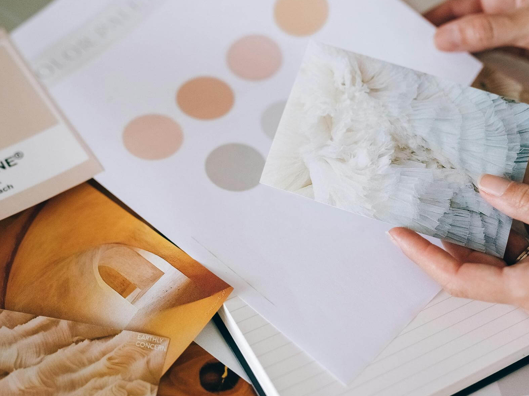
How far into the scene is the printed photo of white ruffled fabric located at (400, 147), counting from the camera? 28 cm
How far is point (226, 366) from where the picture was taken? 26 cm
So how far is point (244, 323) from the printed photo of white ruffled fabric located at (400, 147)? 12 cm
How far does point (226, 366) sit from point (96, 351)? 6 cm
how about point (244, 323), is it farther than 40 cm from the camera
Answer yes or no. no
